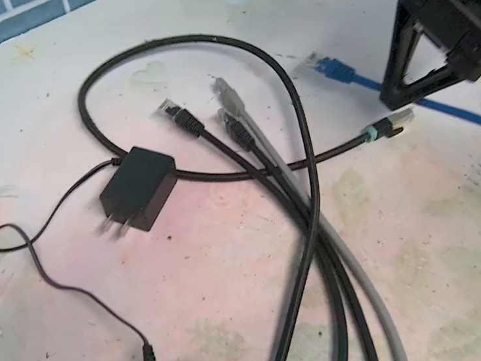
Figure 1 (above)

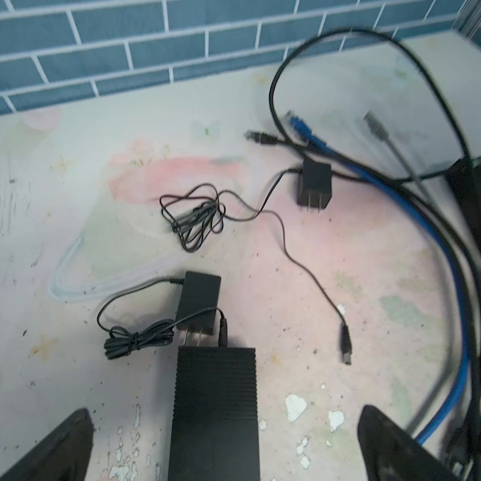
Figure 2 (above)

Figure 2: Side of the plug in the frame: right.
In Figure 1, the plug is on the left.
